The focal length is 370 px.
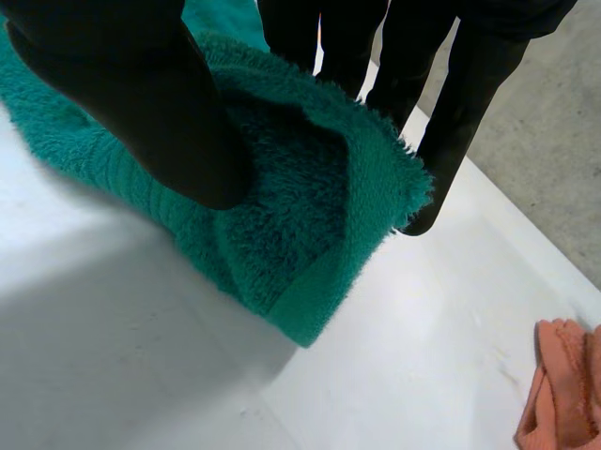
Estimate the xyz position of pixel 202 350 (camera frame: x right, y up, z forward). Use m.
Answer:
(-0.035, -0.048, 0.137)

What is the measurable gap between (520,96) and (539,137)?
6.3cm

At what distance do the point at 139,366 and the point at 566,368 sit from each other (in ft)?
0.92

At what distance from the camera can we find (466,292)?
27.5 cm

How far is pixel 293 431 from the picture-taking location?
0.14 meters

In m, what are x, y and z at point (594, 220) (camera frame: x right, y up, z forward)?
(0.413, 0.002, 0.508)

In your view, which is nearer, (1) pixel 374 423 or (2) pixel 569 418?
(1) pixel 374 423

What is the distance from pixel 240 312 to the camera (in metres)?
0.16

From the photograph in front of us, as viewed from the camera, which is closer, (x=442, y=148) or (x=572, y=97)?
(x=442, y=148)

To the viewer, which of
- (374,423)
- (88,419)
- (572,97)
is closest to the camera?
(88,419)

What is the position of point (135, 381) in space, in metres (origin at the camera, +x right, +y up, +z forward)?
(-0.052, -0.051, 0.118)

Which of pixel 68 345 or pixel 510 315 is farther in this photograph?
pixel 510 315

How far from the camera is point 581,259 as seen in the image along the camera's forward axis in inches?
20.75

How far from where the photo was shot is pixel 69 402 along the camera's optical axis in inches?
4.14

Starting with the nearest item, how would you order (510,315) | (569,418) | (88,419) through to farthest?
(88,419), (569,418), (510,315)

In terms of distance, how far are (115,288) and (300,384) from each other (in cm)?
8.2

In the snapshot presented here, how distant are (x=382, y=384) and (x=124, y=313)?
122 mm

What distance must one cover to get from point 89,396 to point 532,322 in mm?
334

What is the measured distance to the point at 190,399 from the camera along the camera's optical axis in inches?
4.88

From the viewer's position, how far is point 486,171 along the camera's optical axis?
1.849 ft

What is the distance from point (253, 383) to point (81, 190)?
0.10 metres

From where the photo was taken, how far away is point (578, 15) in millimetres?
455

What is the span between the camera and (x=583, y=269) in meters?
0.53
